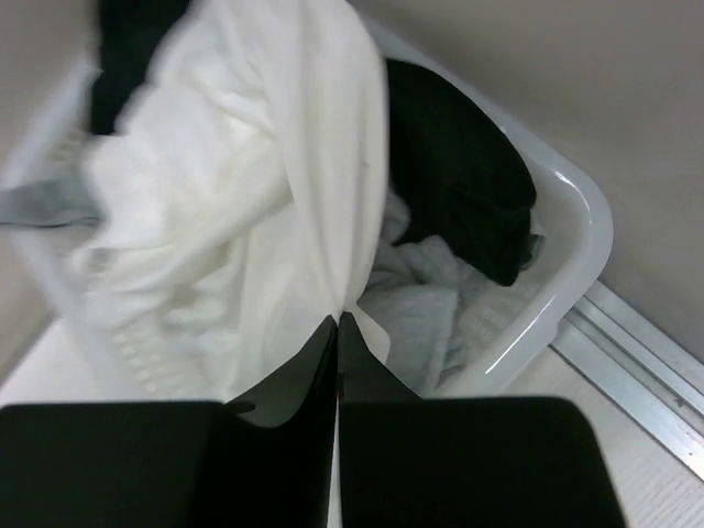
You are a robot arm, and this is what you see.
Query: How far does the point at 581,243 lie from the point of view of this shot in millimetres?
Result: 204 millimetres
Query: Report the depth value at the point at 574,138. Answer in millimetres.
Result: 186 millimetres
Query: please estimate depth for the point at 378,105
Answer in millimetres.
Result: 153 millimetres
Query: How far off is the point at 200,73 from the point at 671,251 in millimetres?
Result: 231 millimetres
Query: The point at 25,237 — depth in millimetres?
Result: 303 millimetres
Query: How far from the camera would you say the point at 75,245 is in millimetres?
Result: 312 millimetres
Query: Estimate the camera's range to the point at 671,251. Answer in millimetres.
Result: 195 millimetres
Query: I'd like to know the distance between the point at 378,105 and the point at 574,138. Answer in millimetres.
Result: 93 millimetres
